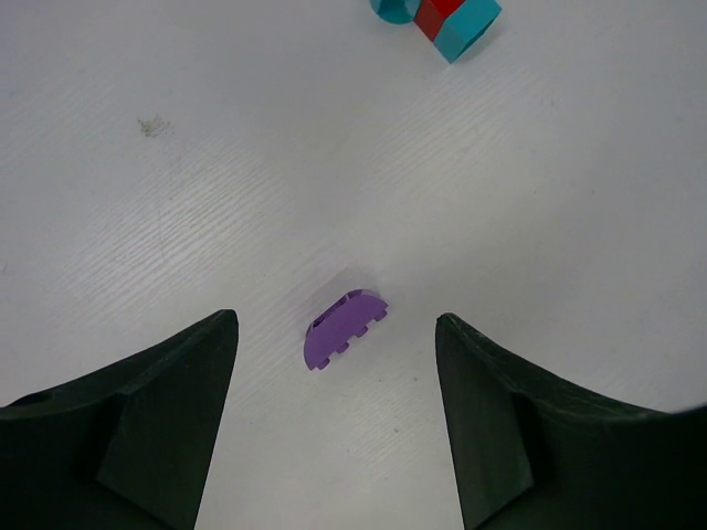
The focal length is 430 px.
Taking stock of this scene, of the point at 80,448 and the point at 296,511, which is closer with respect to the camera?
the point at 80,448

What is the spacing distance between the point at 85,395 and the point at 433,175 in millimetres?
258

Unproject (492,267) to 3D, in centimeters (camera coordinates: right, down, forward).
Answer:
(10.0, -0.3, 30.2)

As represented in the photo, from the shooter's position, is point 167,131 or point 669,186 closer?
point 167,131

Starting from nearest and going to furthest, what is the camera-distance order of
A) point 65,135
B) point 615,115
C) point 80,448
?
point 80,448
point 65,135
point 615,115

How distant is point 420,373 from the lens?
30.4cm

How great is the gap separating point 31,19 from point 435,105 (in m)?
0.265

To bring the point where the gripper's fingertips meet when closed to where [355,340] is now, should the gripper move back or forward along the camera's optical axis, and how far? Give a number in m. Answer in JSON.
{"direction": "forward", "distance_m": 0.150}

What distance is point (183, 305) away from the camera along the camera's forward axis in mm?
290

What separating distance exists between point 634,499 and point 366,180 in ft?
0.847

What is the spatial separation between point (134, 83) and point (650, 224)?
368 mm

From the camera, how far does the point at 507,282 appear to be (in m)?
0.303

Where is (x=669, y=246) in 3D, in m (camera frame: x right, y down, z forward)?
(0.232, -0.018, 0.309)

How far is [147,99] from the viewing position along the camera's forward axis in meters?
0.279

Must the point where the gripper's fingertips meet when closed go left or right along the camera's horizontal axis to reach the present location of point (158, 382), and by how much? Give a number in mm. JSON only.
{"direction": "left", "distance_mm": 34}

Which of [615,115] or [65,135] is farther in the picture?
[615,115]

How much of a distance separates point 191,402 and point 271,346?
0.190m

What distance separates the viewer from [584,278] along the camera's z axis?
307 millimetres

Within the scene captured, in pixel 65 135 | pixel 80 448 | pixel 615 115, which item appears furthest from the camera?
pixel 615 115

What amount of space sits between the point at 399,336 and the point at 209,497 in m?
0.175

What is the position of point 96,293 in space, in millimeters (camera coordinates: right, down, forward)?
(-168, 14, 286)

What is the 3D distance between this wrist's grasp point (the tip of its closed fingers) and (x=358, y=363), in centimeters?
15.9

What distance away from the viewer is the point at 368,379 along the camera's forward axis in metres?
0.302

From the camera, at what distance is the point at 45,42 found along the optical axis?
27.2 centimetres

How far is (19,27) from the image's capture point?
27.1cm

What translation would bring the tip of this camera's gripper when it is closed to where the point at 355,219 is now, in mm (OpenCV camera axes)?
(9, -52, 144)

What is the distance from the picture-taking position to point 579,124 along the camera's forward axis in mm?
298
